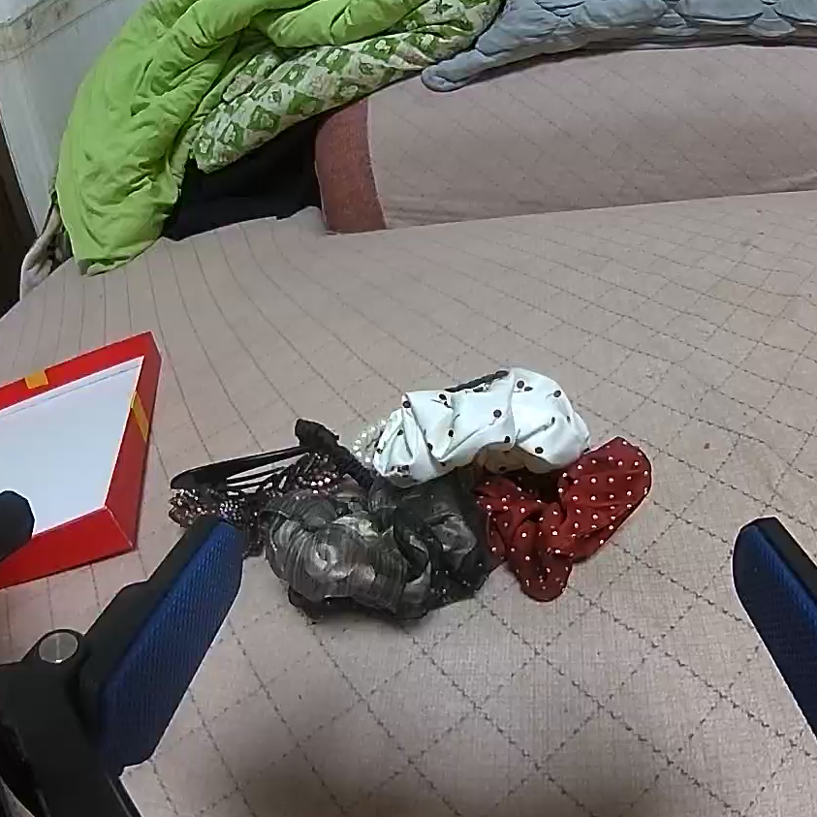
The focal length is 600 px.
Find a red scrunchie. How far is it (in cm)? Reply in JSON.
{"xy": [567, 518], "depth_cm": 23.2}
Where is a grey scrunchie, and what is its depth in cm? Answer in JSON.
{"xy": [373, 557], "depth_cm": 19.9}
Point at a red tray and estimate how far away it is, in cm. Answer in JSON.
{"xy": [131, 455], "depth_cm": 33.5}
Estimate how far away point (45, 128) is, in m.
1.036
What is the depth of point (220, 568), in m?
0.095
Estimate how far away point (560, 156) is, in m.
0.687
